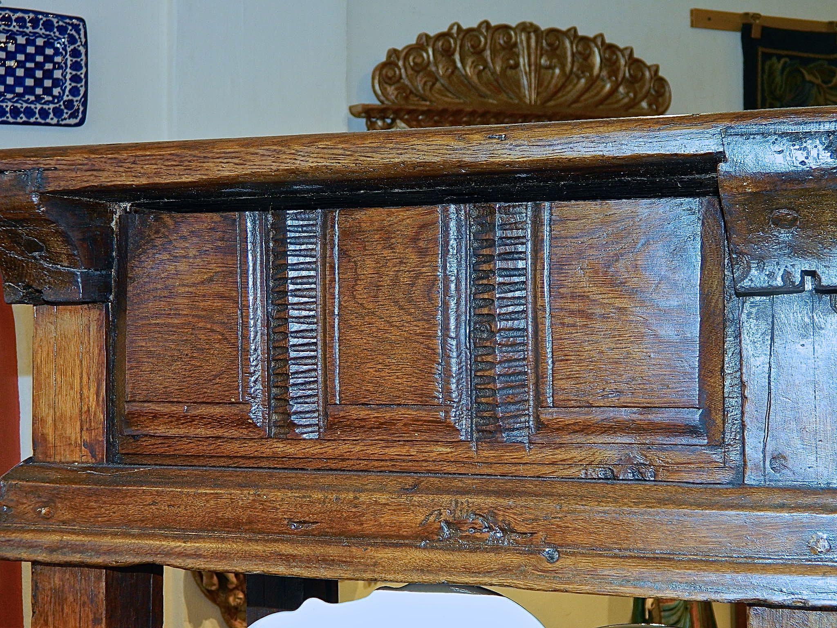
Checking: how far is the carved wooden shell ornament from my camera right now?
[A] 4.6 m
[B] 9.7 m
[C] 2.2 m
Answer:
C
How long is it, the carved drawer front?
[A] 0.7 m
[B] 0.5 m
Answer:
B
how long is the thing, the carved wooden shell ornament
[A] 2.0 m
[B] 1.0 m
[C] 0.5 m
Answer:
C
